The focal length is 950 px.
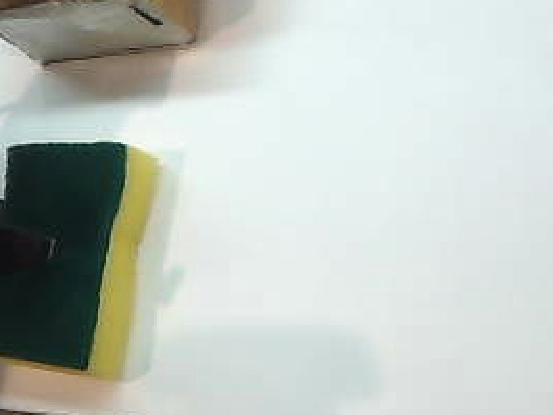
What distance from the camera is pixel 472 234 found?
363 millimetres

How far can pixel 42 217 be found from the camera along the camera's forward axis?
426mm

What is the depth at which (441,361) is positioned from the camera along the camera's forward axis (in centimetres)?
35.6

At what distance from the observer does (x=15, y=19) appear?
0.44 meters

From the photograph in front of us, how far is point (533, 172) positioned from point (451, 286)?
0.163ft

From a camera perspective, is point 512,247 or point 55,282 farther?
point 55,282

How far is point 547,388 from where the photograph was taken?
337 millimetres

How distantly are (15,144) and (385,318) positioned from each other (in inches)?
7.74

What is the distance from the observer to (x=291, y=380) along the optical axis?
0.38 meters

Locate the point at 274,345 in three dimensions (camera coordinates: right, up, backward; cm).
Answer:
(-0.1, -5.6, -38.9)

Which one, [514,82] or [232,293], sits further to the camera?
[232,293]

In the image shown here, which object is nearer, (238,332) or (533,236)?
(533,236)

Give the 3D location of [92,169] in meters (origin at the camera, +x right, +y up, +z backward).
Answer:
(-0.082, 0.017, -0.420)

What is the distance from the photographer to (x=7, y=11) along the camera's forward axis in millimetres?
434

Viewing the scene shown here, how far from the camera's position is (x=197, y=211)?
0.42m

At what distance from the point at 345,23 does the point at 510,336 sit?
147 millimetres

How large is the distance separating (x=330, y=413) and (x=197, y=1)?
0.20 meters

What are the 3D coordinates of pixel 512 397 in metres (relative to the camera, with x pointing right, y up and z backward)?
(0.081, -0.066, -0.342)

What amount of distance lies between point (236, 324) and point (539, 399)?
123 mm

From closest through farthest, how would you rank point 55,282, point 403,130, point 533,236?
1. point 533,236
2. point 403,130
3. point 55,282

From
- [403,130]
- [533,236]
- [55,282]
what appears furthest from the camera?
[55,282]

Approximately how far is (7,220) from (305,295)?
0.492 ft

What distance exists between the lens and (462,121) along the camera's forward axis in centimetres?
37.6
